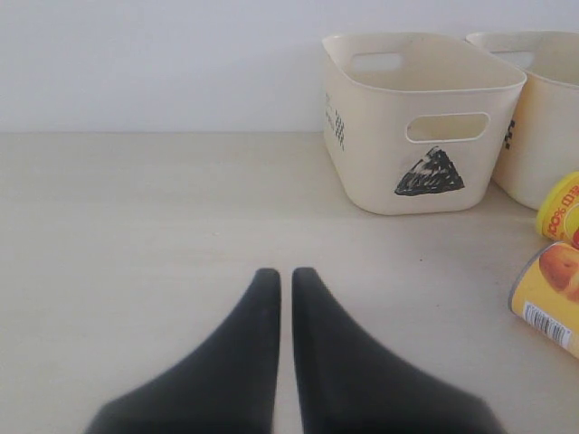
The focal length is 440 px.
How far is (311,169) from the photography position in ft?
1.895

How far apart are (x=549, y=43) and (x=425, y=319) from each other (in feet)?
1.497

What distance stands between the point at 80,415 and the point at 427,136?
0.532m

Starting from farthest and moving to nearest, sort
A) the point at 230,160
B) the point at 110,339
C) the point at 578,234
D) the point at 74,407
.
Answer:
the point at 230,160 > the point at 578,234 > the point at 110,339 > the point at 74,407

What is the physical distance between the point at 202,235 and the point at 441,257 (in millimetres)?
235

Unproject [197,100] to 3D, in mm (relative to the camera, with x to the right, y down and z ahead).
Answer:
(-133, -142, 659)

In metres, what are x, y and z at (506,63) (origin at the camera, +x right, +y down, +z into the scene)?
(0.228, -0.139, 0.470)

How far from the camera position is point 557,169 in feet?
1.492

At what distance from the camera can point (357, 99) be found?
1.379 feet

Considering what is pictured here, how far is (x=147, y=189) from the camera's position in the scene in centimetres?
53.5

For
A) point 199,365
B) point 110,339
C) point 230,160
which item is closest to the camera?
point 199,365

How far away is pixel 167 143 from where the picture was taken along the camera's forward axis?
650 mm

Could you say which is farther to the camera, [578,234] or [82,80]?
[82,80]

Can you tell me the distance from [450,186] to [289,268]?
0.618 ft

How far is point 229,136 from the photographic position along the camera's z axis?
670mm

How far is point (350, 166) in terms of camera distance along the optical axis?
47.8 centimetres

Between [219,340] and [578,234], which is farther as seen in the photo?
[578,234]

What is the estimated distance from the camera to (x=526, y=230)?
1.511 ft

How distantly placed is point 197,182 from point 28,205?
18.7cm

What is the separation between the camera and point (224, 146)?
0.638 meters

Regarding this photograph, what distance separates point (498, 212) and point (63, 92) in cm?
60.0

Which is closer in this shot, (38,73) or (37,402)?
(37,402)

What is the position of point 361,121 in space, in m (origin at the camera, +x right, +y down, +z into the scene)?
(0.071, -0.072, 0.429)
